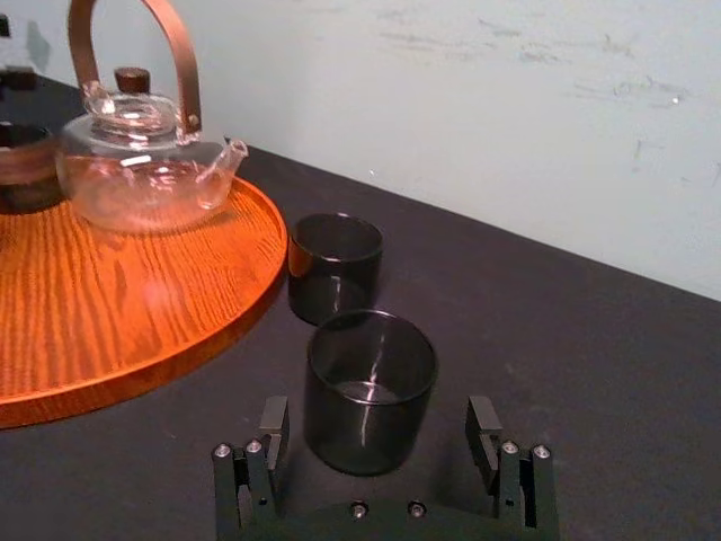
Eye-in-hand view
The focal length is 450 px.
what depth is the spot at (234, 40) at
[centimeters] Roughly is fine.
55
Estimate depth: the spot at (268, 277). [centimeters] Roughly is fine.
35
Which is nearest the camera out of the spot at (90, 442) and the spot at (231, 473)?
spot at (231, 473)
